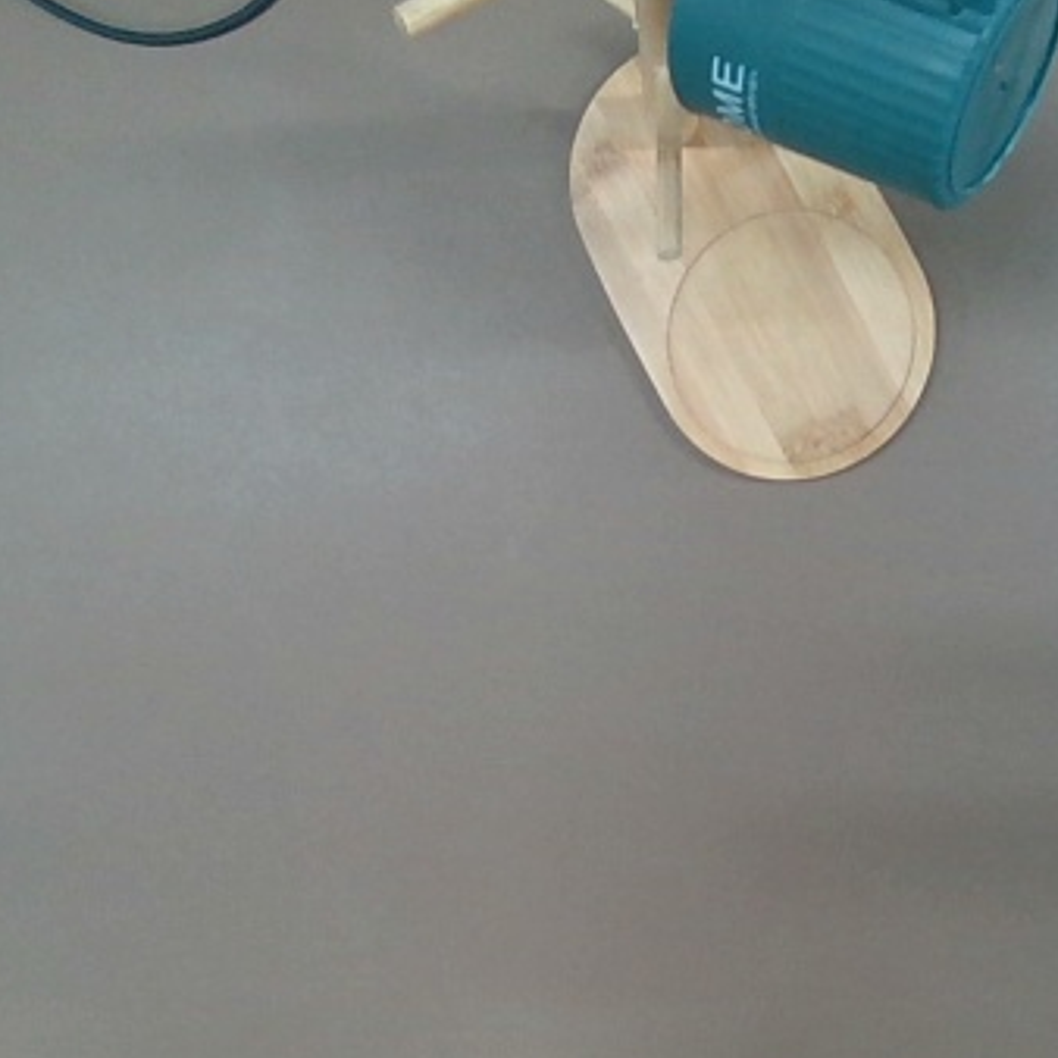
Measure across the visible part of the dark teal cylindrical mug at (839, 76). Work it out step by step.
Real size ≈ 11.9 cm
Opposite edges: (671, 76), (1047, 76)
Size in pixels = 1047 − 671 = 376 px
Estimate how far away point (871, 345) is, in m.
0.586
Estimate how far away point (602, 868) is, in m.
0.649
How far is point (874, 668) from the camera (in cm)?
62.2
